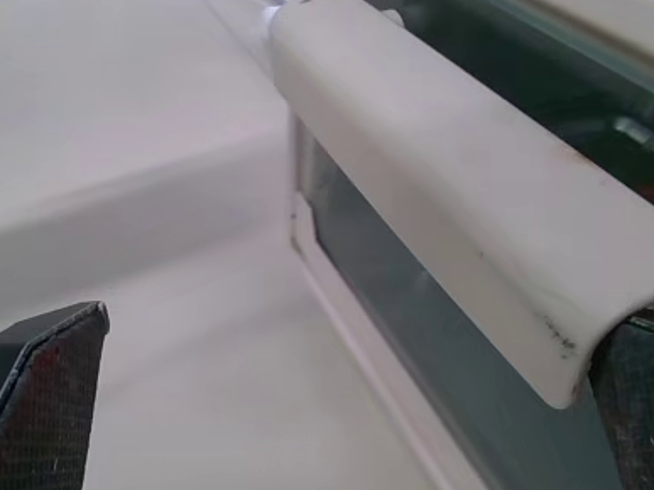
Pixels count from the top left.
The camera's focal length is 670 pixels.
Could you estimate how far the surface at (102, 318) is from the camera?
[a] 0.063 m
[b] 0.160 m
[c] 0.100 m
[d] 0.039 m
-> [c]
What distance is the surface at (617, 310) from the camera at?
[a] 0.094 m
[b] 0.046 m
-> [a]
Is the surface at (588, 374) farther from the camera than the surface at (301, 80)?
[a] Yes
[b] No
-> [b]
